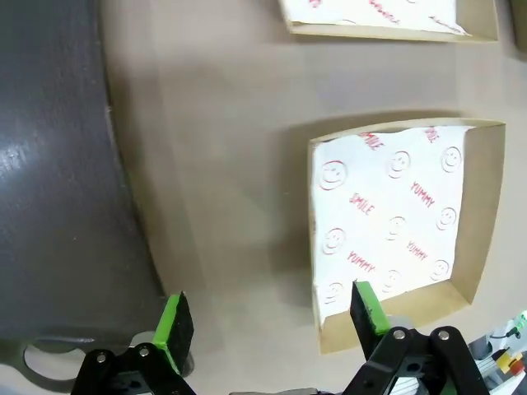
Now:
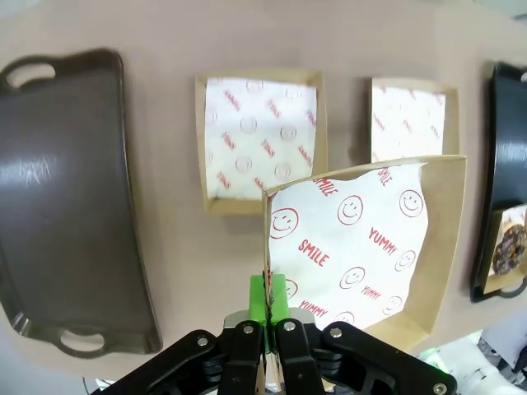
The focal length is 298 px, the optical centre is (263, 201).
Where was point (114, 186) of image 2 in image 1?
[68, 35]
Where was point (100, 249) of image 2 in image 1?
[48, 181]
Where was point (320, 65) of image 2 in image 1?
out of view
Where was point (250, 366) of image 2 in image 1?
on the gripper
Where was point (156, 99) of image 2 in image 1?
out of view
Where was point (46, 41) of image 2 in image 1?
out of view
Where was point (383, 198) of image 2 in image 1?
moved
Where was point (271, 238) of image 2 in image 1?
moved
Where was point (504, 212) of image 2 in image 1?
out of view
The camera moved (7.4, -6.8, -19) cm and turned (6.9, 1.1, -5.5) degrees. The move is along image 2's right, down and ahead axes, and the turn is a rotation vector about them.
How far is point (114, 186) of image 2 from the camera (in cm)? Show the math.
In image 1: (68, 35)
Lens distortion: too large to triangulate
Estimated depth ≈ 31.7 cm
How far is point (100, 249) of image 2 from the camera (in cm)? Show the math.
In image 1: (48, 181)
Lens distortion: too large to triangulate
Estimated depth ≈ 33.5 cm
